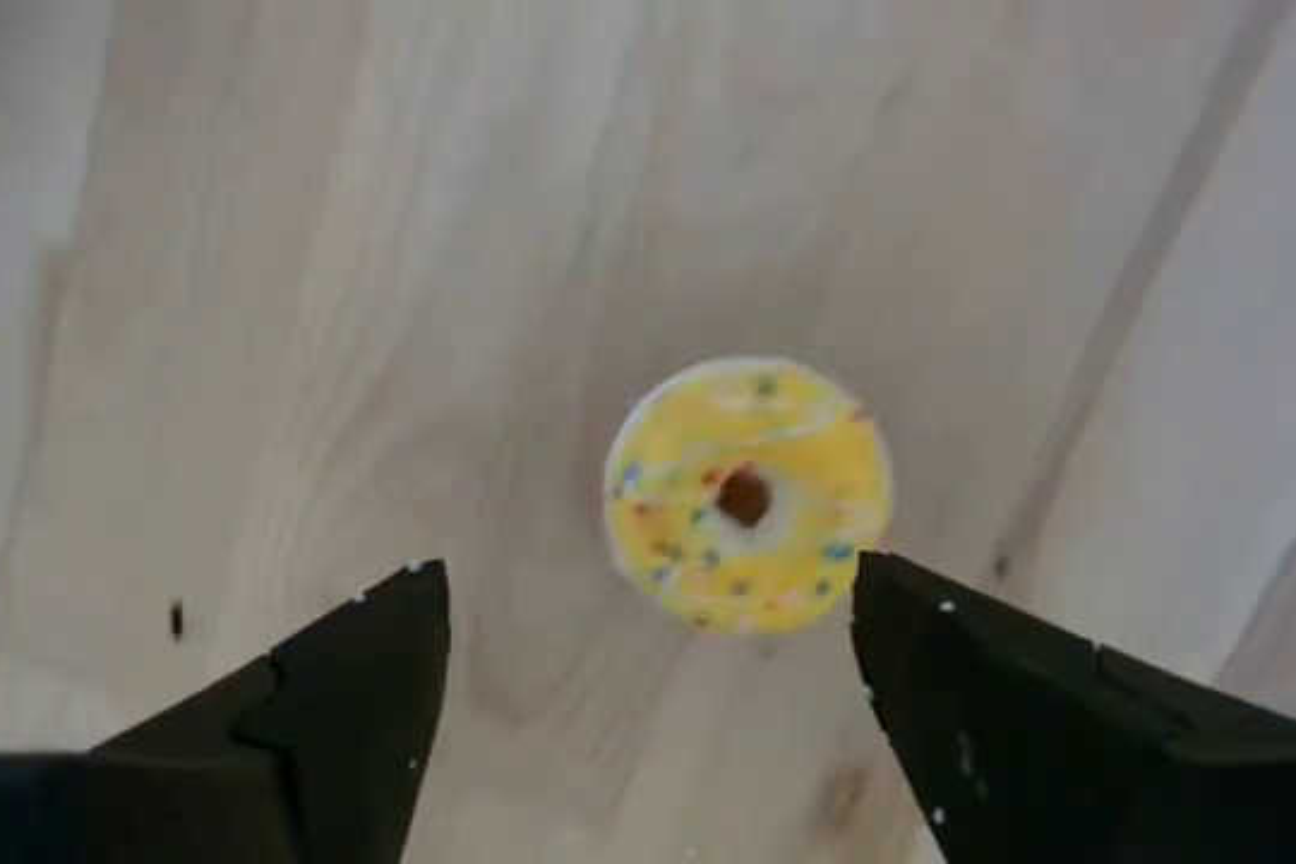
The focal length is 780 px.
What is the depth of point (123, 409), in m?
0.16
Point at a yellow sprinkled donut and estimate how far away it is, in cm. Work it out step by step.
Pixel: (750, 466)
Endpoints: (671, 607), (819, 374)
Span in the image = √((819 - 671)² + (607 - 374)²) = 276 px
Real span ≈ 4.8 cm
Distance from the camera = focal length × real span / span in the image = 780 × 4.8 / 276 = 13.6 cm
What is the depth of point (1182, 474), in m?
0.14
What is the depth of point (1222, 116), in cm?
13.0
